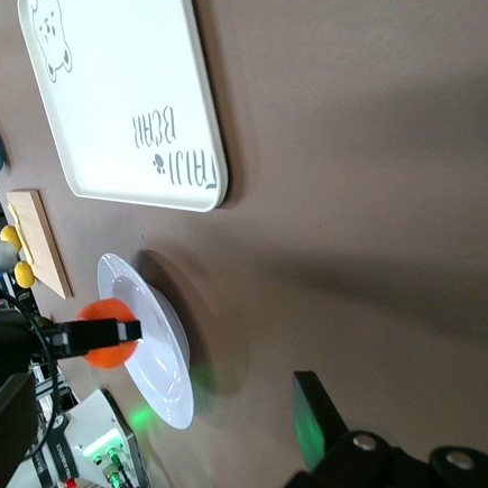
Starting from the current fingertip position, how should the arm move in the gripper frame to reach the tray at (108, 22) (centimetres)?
left by 6.5 centimetres, then up by 21.2 centimetres, then forward by 25.7 centimetres
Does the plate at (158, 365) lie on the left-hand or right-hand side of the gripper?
left
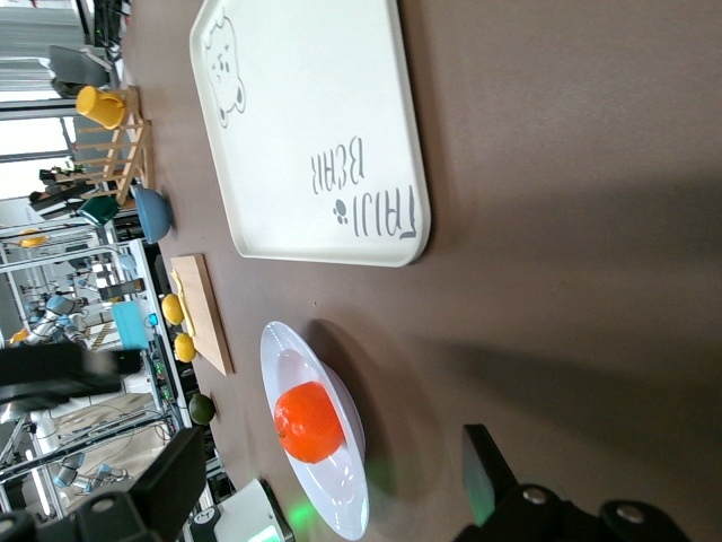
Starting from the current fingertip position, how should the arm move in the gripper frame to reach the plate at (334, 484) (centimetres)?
left by 1.6 centimetres, then down by 18.7 centimetres, then forward by 25.8 centimetres
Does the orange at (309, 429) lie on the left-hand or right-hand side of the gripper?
left
